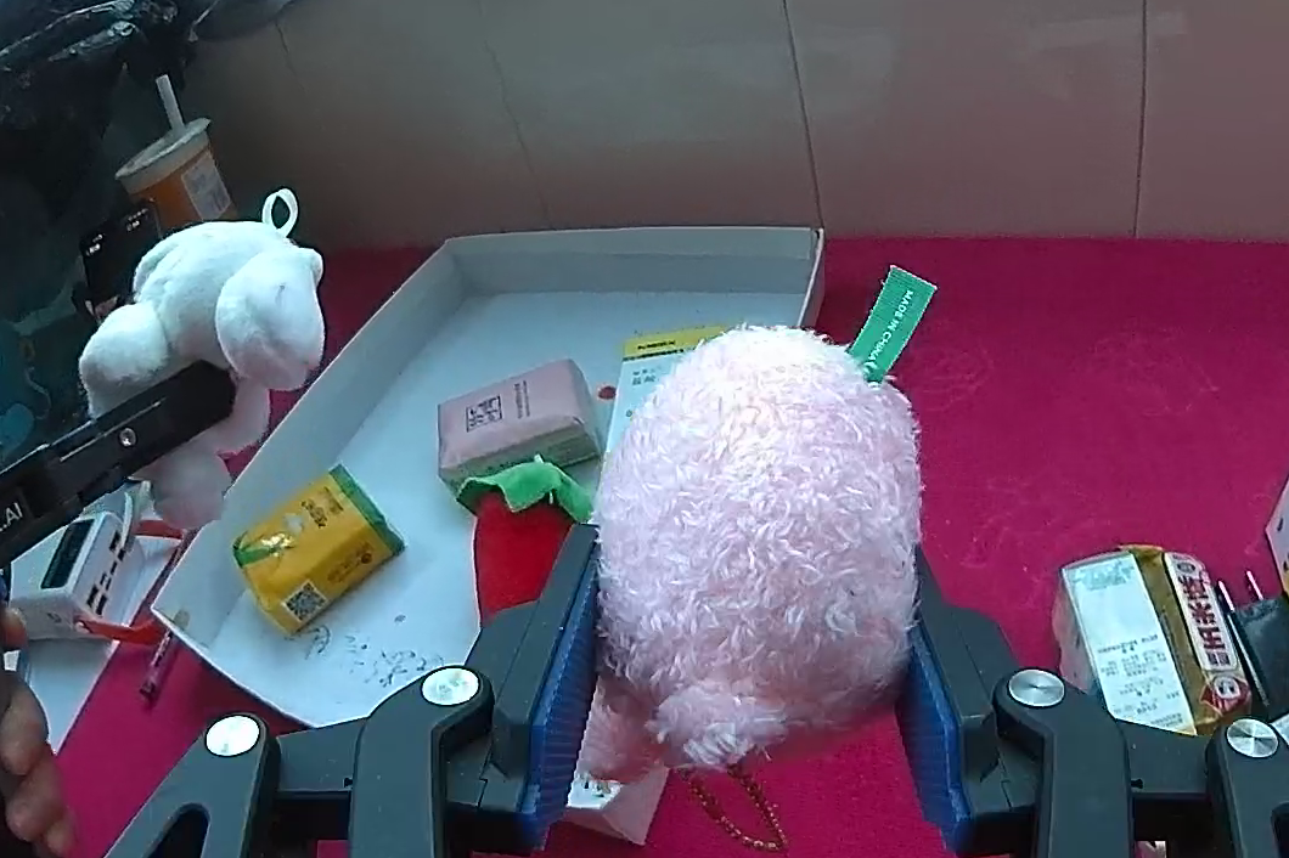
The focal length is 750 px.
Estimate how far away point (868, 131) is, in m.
0.41
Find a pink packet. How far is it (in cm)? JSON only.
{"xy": [517, 422], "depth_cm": 32.0}
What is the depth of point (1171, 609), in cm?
19.4
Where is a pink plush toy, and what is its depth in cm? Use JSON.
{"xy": [764, 537], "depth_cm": 8.7}
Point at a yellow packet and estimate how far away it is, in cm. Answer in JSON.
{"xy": [315, 549], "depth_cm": 28.3}
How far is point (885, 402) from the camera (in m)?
0.11
